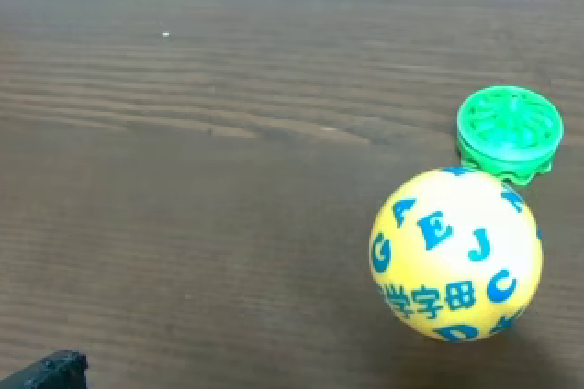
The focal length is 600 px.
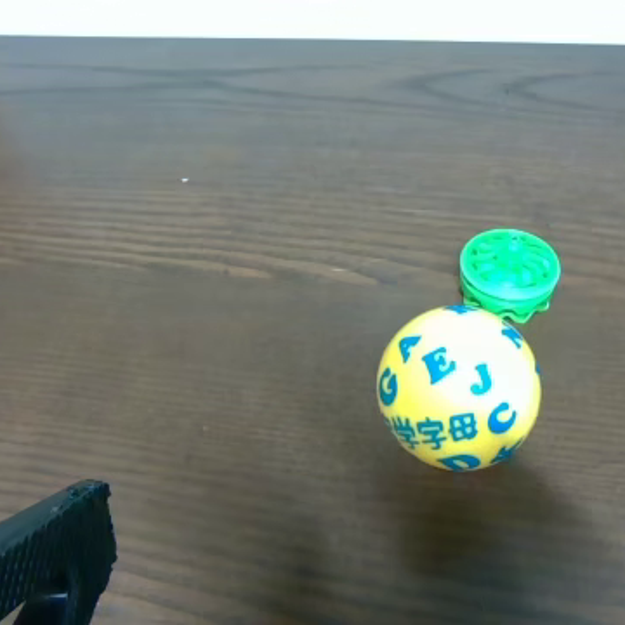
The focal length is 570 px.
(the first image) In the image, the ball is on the right.
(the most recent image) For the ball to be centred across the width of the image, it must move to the left.
